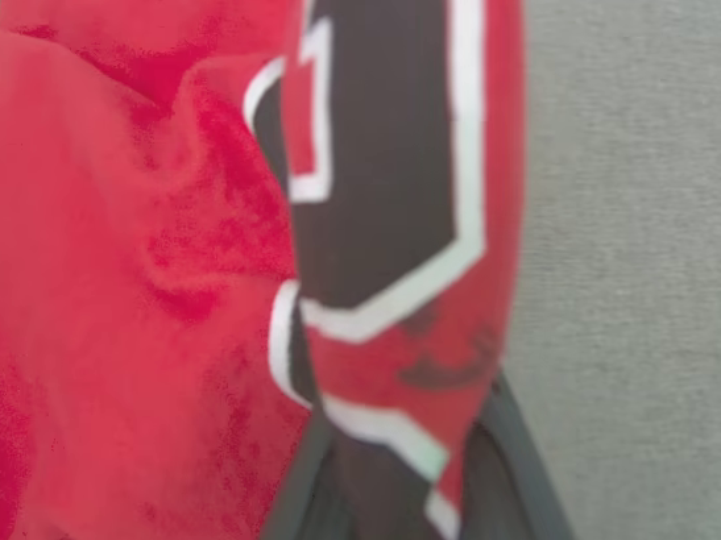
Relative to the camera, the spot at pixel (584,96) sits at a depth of 220 mm.
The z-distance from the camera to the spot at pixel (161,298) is 141 mm.
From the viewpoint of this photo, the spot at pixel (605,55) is 225 mm away.
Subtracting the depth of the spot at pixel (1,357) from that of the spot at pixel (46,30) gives 26 mm.
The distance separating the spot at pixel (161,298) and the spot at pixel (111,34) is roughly 78 mm.
